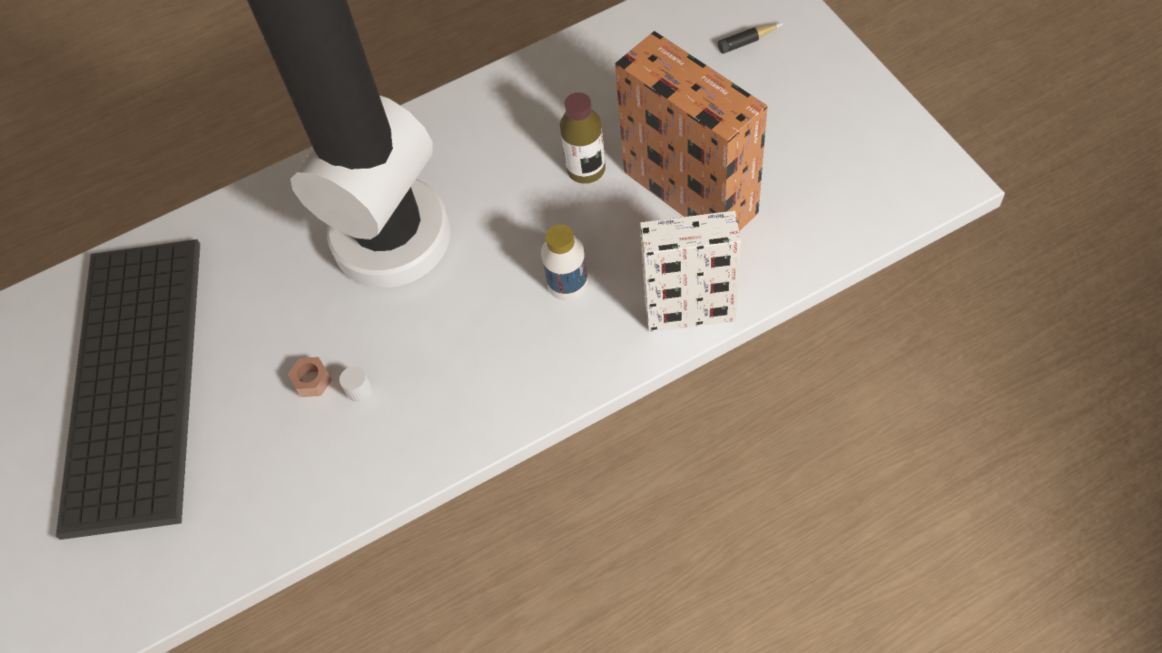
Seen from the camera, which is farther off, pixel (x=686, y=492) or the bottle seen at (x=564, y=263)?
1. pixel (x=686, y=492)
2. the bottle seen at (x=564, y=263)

1. pixel (x=686, y=492)

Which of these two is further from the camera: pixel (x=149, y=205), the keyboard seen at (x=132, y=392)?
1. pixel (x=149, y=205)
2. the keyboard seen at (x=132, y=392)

1. pixel (x=149, y=205)

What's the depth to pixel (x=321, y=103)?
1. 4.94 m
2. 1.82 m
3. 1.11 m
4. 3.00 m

3. 1.11 m

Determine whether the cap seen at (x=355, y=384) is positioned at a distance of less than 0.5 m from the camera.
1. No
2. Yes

1. No

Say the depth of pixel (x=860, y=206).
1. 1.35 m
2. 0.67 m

1. 1.35 m

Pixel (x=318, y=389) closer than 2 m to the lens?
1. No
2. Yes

2. Yes

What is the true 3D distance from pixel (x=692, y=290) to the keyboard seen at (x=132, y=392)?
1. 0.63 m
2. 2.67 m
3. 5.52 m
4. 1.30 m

1. 0.63 m

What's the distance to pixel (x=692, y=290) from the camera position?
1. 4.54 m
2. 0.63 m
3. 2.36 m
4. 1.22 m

4. 1.22 m

